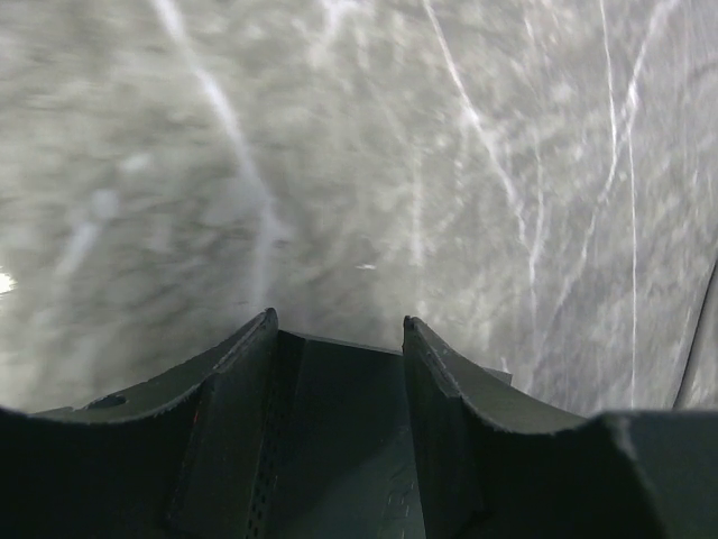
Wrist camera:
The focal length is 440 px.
Compared with the point at <81, 495>, is the point at <49, 136> closer to the camera?
=> no
In terms of depth, which comes first from the camera: the point at <66, 416> or the point at <77, 312>?
=> the point at <66, 416>
Camera-to-point at <128, 74> range (cm)? A rough figure will do.
=> 13 centimetres
is the camera less than 10 centimetres away from the point at <507, 180>
=> no
I want to know how far the point at <313, 472> is from the camera. [cm] A rough figure will do.
=> 14 centimetres
